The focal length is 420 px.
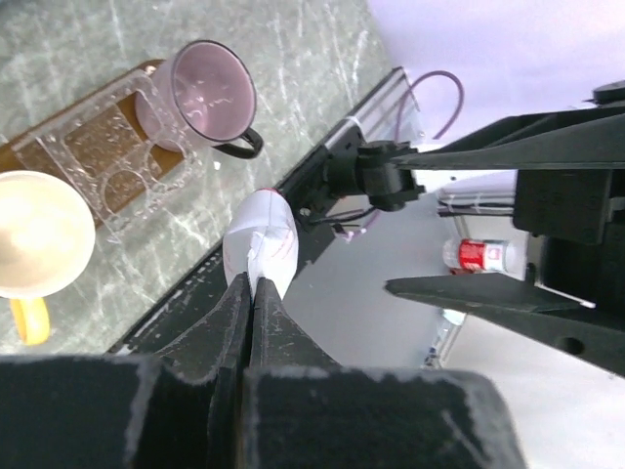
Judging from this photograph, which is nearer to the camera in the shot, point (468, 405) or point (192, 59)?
point (468, 405)

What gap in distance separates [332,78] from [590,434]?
1385 mm

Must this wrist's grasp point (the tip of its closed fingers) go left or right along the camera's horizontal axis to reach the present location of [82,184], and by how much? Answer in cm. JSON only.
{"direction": "left", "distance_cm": 14.8}

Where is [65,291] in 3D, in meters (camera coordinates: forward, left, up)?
(0.380, 0.235, -0.054)

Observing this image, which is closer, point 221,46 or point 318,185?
point 221,46

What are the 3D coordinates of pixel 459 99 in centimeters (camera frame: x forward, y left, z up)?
(77.7, -26.0, 24.2)

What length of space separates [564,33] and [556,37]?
0.037 ft

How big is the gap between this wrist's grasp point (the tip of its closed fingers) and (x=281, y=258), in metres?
0.02

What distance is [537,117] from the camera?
0.718 ft

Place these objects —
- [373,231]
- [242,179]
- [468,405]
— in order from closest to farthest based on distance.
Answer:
1. [468,405]
2. [242,179]
3. [373,231]

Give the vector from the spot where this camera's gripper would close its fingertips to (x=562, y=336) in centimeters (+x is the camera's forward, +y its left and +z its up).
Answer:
(3.8, -12.5, -2.5)

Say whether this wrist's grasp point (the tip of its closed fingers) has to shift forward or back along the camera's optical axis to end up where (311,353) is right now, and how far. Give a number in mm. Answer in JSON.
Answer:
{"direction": "back", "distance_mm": 66}

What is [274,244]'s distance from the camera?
0.549 feet

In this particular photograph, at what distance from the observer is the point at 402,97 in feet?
2.61

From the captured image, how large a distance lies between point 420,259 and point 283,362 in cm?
80.8

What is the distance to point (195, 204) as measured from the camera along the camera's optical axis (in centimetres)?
48.3

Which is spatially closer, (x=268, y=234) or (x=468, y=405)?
(x=468, y=405)

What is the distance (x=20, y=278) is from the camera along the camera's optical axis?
272mm

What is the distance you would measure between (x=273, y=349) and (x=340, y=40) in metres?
0.67

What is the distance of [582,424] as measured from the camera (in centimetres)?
137.6

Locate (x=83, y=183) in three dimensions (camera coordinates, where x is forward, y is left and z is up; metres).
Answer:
(0.293, 0.167, 0.037)

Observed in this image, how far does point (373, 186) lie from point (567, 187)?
345mm

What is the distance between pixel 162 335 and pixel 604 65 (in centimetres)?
69.5

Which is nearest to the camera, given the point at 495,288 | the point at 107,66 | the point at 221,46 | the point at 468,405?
the point at 468,405

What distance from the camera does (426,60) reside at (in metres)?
0.76

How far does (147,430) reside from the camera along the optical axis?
34 mm

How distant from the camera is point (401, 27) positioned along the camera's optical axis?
74.0 centimetres
